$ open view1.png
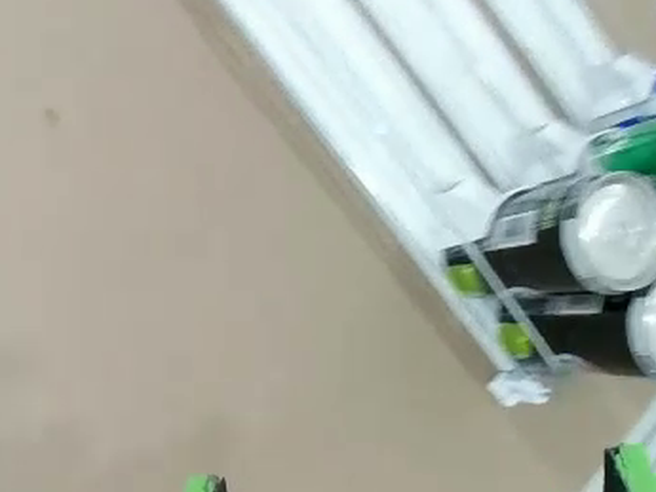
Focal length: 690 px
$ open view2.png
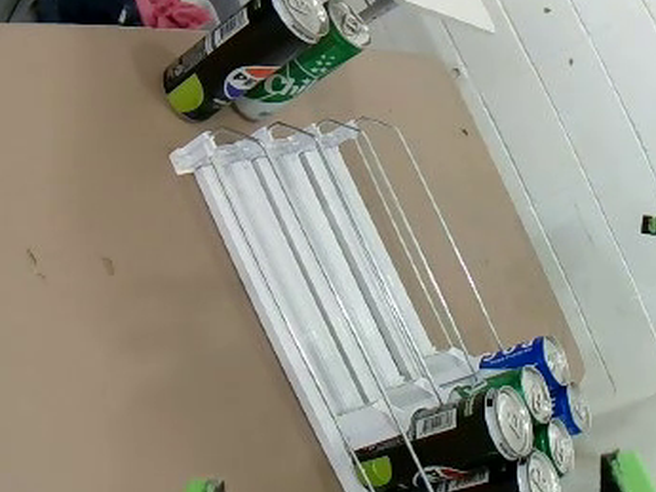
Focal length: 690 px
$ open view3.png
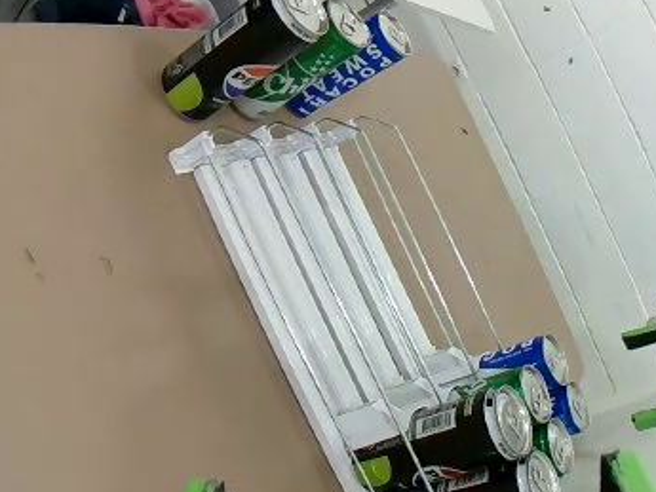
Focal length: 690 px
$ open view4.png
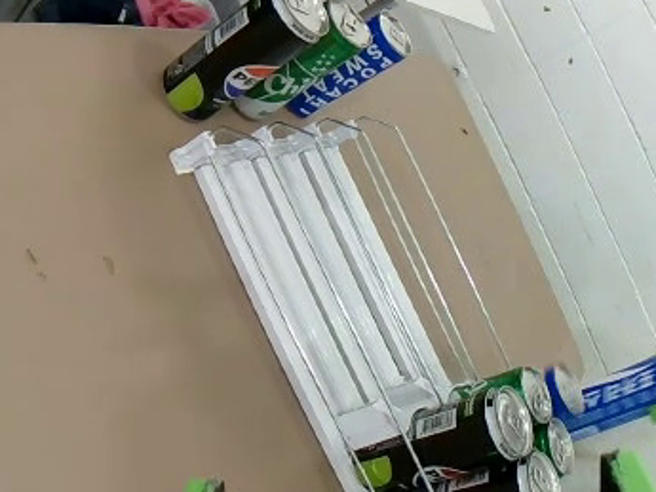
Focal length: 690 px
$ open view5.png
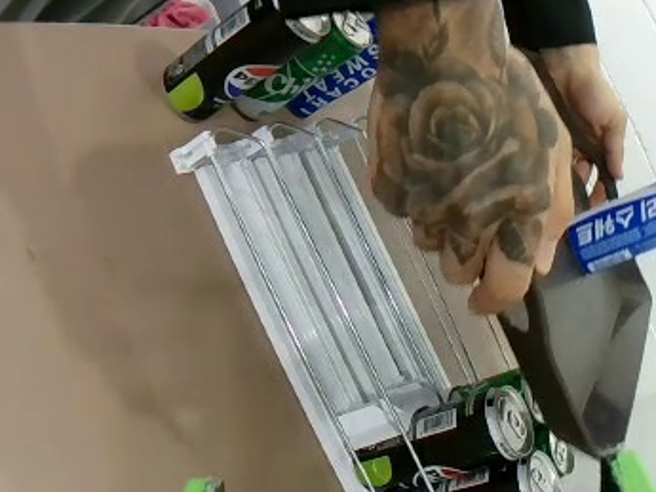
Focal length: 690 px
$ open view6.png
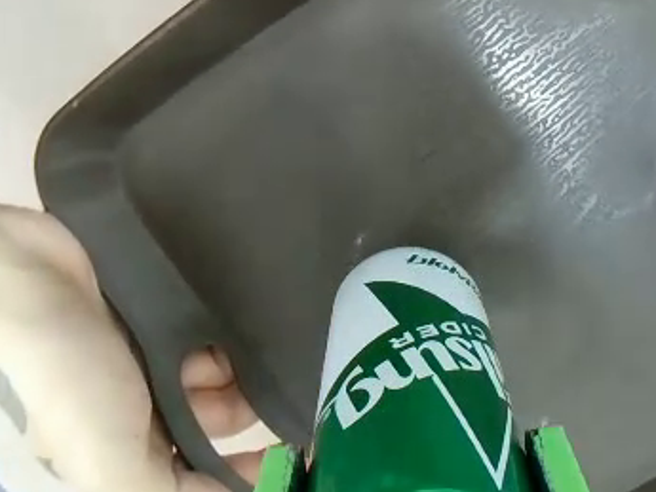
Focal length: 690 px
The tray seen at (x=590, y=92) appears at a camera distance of 0.231 m.
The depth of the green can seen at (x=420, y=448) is 0.131 m.
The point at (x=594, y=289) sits 0.253 m from the camera.
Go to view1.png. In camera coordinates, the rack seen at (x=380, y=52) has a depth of 0.405 m.
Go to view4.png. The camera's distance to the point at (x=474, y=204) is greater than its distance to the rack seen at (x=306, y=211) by 0.346 m.
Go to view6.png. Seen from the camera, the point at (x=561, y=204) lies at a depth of 0.245 m.
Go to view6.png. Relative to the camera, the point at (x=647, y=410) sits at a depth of 0.266 m.
